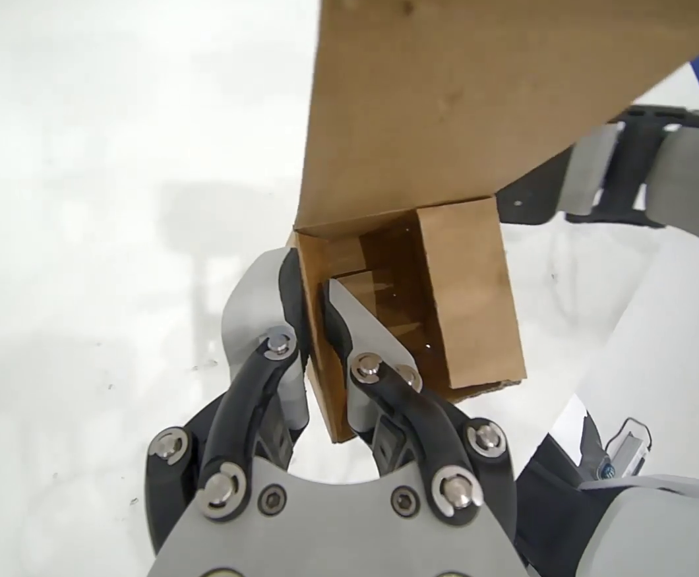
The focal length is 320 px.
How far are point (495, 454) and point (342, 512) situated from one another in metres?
0.036

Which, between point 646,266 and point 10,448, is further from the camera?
point 646,266

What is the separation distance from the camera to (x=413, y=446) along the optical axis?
0.222 feet

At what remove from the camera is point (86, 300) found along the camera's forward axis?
0.149 meters

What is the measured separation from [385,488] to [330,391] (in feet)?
0.217

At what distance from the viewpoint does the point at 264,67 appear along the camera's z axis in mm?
179

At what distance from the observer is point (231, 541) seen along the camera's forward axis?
0.172ft

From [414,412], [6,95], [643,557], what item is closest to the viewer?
[414,412]

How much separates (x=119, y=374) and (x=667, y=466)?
2.448 metres

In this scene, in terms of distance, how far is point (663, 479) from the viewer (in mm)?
358

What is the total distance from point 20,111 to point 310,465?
0.807ft

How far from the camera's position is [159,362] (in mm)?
162

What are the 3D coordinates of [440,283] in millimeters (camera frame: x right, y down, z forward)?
(33, -2, 117)

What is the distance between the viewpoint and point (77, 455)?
0.148 metres

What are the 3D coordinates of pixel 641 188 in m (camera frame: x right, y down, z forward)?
(0.121, -0.041, 0.126)

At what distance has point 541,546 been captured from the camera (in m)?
0.356

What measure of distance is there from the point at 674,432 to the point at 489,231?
234.4cm

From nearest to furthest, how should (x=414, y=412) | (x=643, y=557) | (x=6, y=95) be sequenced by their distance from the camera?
1. (x=414, y=412)
2. (x=6, y=95)
3. (x=643, y=557)

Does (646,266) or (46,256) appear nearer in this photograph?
(46,256)

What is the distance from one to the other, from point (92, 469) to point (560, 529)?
46.2cm

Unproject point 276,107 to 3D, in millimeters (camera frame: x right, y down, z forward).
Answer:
(-43, -108, 181)

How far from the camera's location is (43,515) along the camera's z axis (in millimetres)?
141
